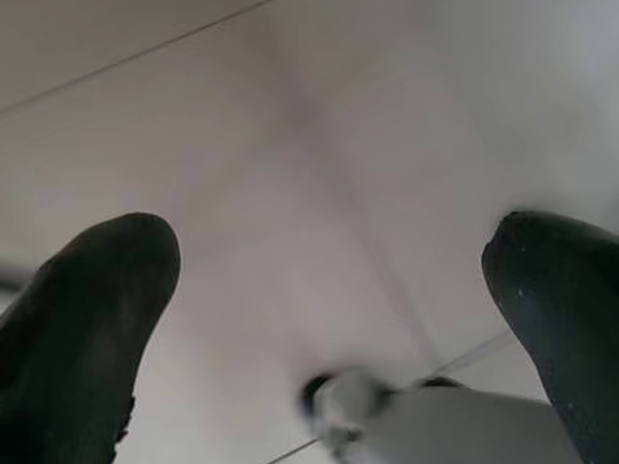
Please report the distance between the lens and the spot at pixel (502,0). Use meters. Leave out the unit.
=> 0.839
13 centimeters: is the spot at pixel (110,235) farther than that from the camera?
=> no
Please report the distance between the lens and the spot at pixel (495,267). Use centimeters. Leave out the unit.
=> 10.2
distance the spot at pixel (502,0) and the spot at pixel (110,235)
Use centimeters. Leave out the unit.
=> 90.9
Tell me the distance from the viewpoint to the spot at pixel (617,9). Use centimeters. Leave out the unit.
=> 84.6
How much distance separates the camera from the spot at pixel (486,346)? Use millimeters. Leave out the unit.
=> 637
